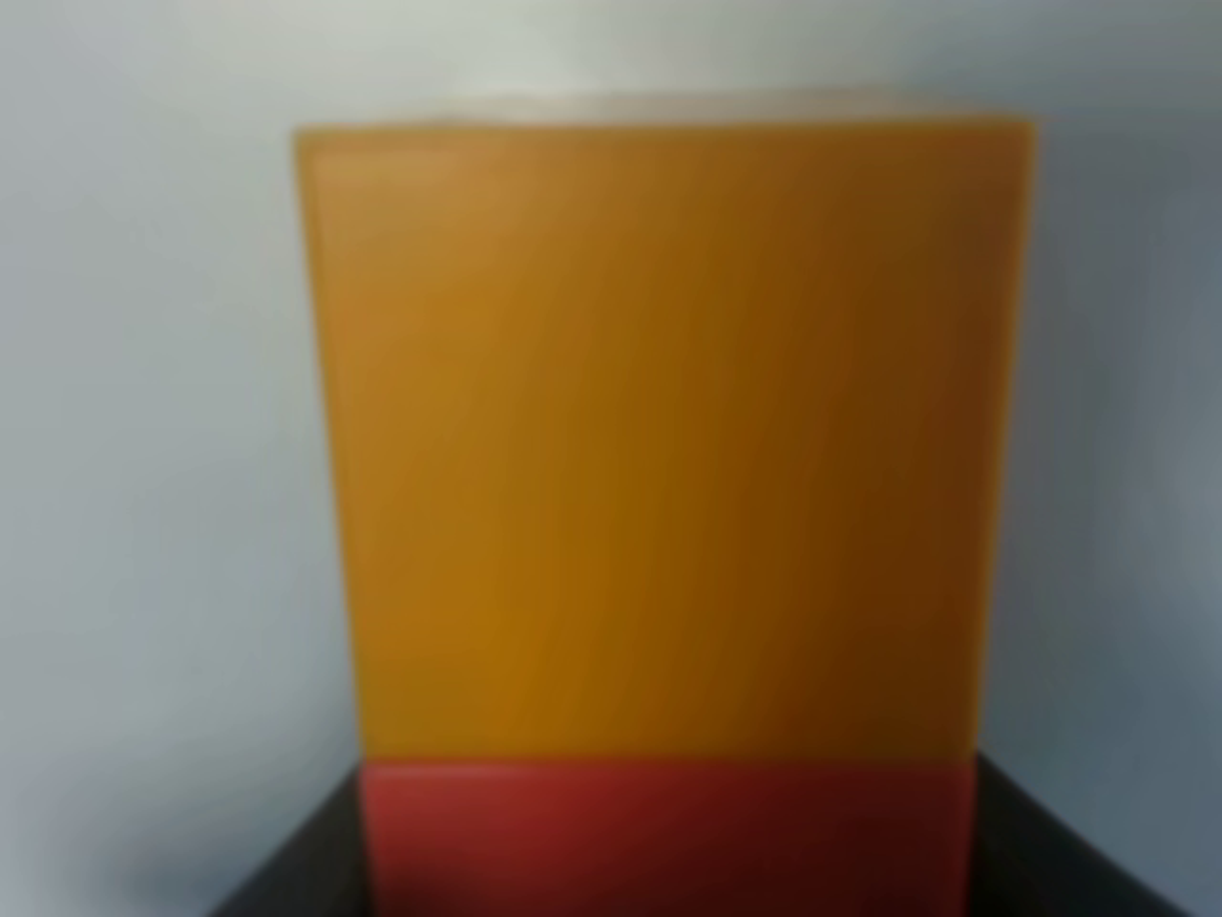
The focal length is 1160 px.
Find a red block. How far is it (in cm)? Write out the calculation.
Position in the image: (655, 820)
Edges: (369, 838), (969, 838)
Span in the image = 969 - 369 = 600 px
Physical span: about 5.4 cm
Distance from the camera = focal length * physical span / span in the image = 1160 * 5.4 / 600 = 10.4 cm
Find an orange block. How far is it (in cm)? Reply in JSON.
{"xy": [669, 367], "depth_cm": 9.1}
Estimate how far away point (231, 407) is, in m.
0.133
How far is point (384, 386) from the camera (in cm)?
9.2
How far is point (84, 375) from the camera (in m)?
0.132
